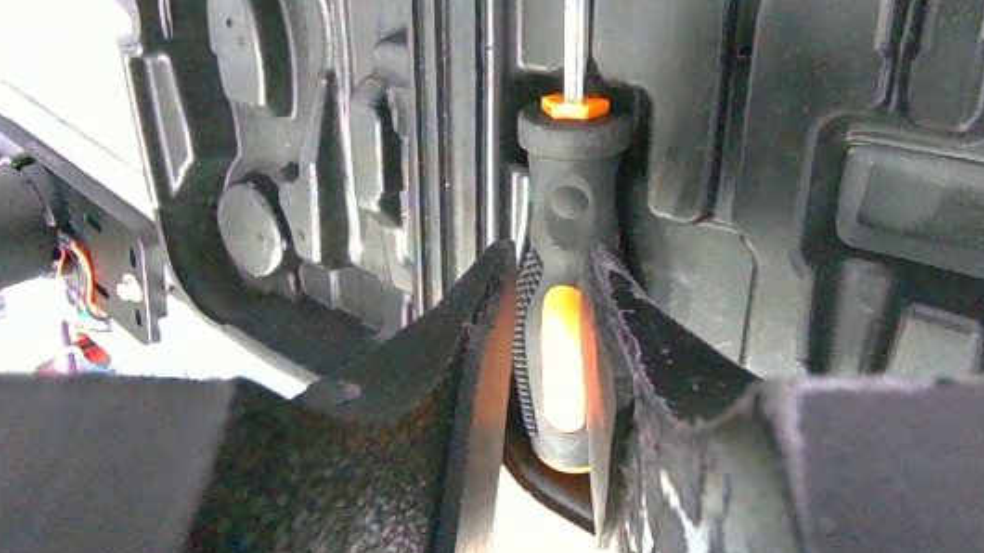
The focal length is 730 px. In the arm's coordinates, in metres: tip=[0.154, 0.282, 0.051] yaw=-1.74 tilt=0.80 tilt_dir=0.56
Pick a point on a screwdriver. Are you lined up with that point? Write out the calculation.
Screwdriver: pixel (574, 141)
Going straight down, the gripper lands at: (581, 240)
Gap right in the picture ≈ 0.000 m
Gap up in the picture ≈ 0.022 m
Picture right, in the arm's axes = (cos(yaw), sin(yaw)) = (cos(-1.74), sin(-1.74)) = (-0.168, -0.986)
Picture up, in the arm's axes = (-sin(yaw), cos(yaw)) = (0.986, -0.168)
Move = gap right × picture right + gap up × picture up = 0.000 × (-0.168, -0.986) + 0.022 × (0.986, -0.168) = (0.022, -0.004) m
Target = tip + move = (0.154, 0.282) + (0.022, -0.004) = (0.176, 0.278) m
Distance to move = √(0.022² + (-0.004)²) = 0.022 m
Lined up (within 0.02 m)? 0.022 ≥ 0.02, so no
